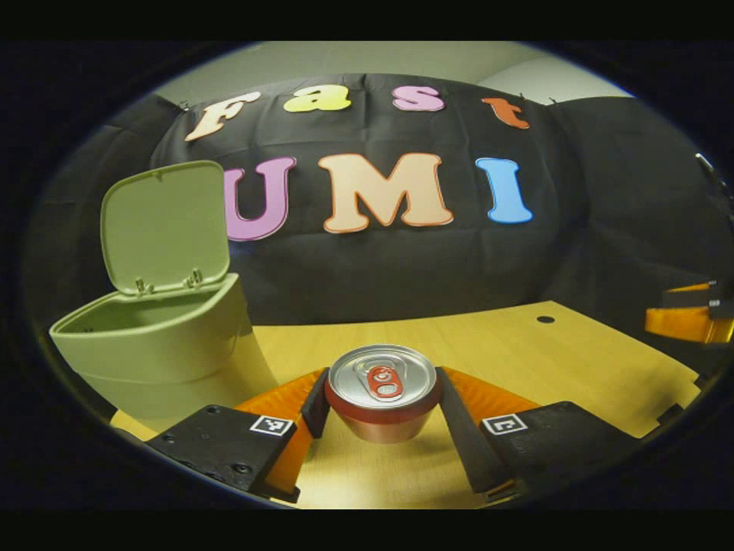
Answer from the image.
Operator: Can you tell me which is farther away, the spot at <542, 417> or the spot at <459, 105>? Tell me briefly.
Robot: The spot at <459, 105> is deeper.
Operator: What's the distance to the spot at <245, 116> from the camera position? Tell me briefly.
Robot: Estimated at 21.9 inches.
Operator: How far does the camera sit from the spot at <566, 141>? Tell me briefly.
Robot: 19.0 inches or so.
Operator: How far from the camera would you say the spot at <412, 294> is? Tell me briefly.
Robot: Maybe 27.5 inches.
Operator: depth from camera for the spot at <255, 160>
Tell me briefly.
Robot: Somewhere near 23.2 inches.
Operator: If I'm looking through this camera, how far away is the spot at <498, 180>? Tell me briefly.
Robot: The depth is 23.7 inches.
